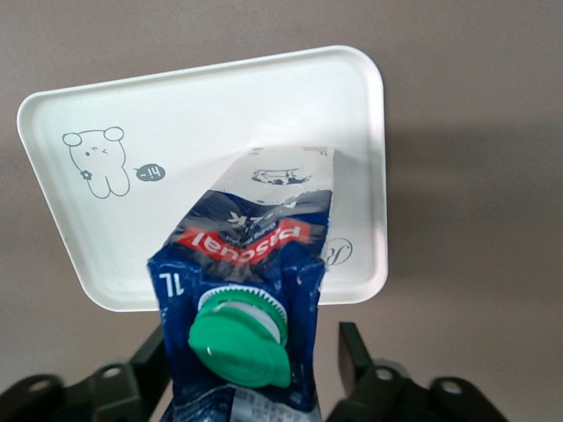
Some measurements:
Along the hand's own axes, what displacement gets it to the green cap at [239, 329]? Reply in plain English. Travel 0.3 cm to the left, 3.1 cm up and 5.7 cm back.
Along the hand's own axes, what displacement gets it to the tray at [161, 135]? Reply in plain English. Travel 9.3 cm to the left, 11.0 cm up and 14.3 cm forward.
